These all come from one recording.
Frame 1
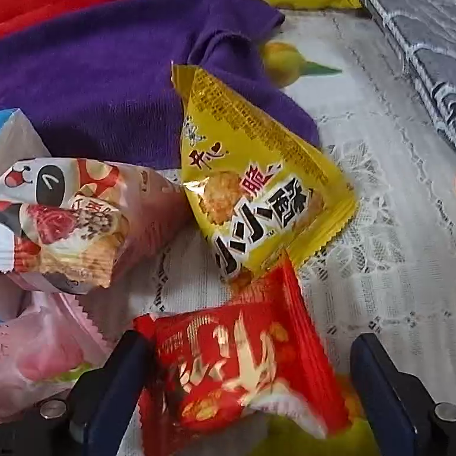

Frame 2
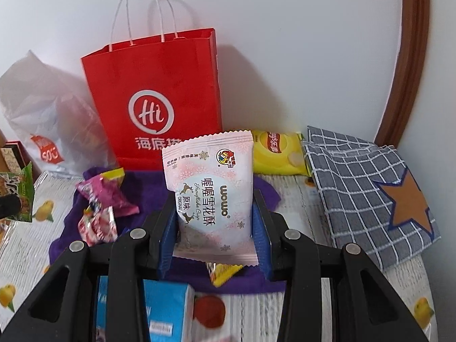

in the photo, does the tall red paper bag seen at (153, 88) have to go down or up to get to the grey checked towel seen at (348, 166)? down
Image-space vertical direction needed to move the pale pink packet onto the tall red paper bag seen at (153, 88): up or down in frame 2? up
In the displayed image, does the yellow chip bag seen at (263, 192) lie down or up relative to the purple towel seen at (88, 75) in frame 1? down
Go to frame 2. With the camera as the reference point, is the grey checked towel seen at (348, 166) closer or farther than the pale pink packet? farther
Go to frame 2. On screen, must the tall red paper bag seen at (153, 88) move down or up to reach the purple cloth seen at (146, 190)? down
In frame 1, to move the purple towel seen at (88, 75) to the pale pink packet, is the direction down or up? down
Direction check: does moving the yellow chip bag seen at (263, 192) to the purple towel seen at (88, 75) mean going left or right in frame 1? left
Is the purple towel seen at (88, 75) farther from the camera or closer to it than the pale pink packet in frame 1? farther
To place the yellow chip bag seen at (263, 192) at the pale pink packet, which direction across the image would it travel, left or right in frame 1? left
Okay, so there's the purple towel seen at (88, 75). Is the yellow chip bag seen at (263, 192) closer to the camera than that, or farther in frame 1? closer
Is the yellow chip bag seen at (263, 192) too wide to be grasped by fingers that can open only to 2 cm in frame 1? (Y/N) Y
